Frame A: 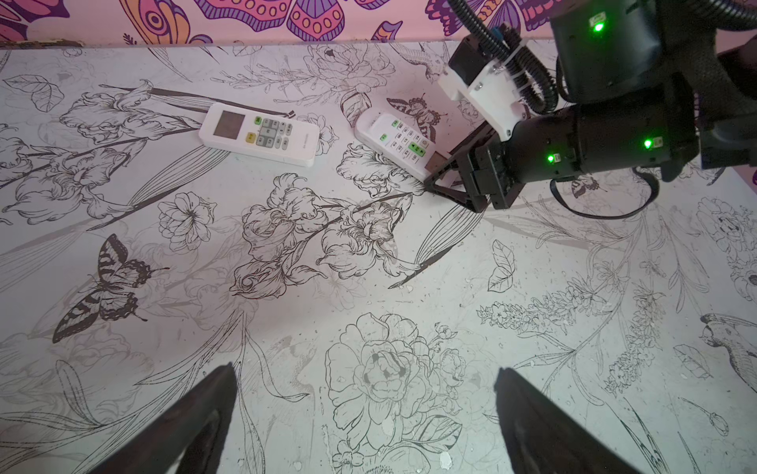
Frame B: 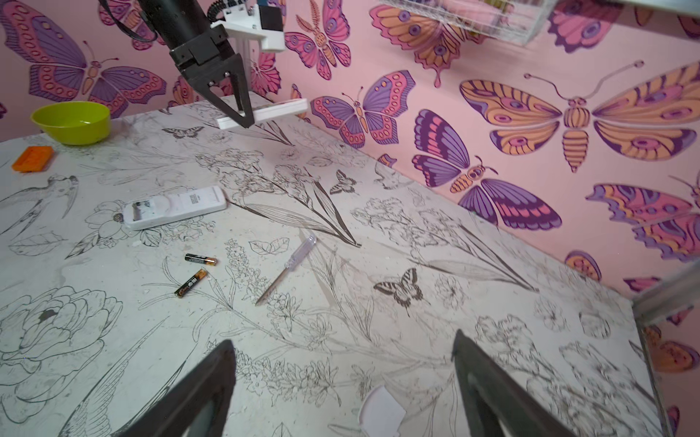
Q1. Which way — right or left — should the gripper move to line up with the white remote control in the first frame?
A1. left

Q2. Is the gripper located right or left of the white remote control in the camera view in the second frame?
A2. right

